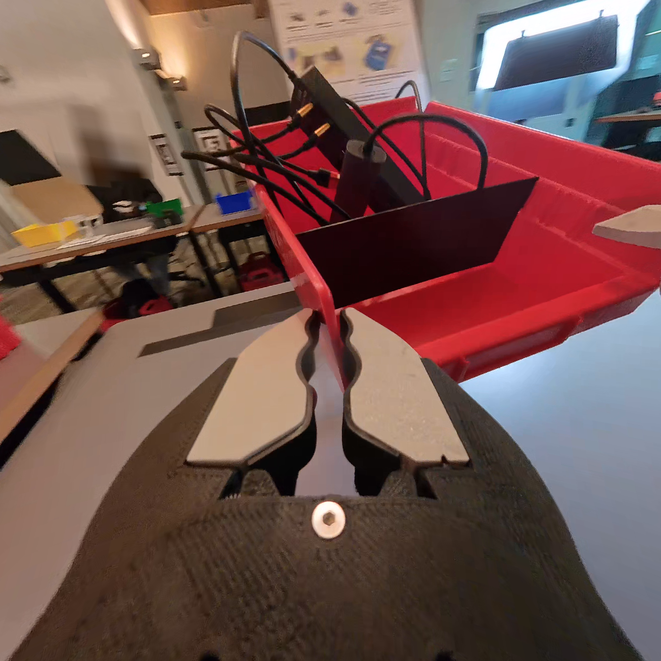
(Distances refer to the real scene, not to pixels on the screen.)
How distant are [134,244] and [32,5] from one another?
141.38 inches

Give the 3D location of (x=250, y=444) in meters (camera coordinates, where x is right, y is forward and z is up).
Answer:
(-0.019, 0.067, -0.027)

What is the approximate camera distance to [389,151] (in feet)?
1.083

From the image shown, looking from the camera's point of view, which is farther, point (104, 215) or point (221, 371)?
point (104, 215)

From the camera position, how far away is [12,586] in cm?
27.8

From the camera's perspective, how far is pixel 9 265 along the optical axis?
58.44 inches

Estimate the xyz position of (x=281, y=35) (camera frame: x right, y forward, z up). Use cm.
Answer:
(-9.5, 54.2, 57.7)

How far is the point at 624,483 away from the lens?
27.1 cm

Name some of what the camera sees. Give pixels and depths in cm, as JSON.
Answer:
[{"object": "grey table", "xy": [554, 447], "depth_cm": 30.8}, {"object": "red bin", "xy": [579, 186], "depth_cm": 19.1}, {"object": "black divider", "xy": [411, 250], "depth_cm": 21.2}]

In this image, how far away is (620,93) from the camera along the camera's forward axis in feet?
8.540

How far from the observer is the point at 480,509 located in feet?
0.181

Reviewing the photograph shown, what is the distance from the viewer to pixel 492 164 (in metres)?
0.244

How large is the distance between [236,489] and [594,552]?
1.102 ft

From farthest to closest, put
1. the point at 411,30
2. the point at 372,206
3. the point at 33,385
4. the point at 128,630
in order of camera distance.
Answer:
the point at 411,30 → the point at 33,385 → the point at 372,206 → the point at 128,630

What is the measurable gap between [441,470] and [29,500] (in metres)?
0.533

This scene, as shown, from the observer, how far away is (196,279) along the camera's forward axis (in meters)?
2.637

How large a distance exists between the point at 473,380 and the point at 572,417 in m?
0.112

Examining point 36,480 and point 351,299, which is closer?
point 351,299
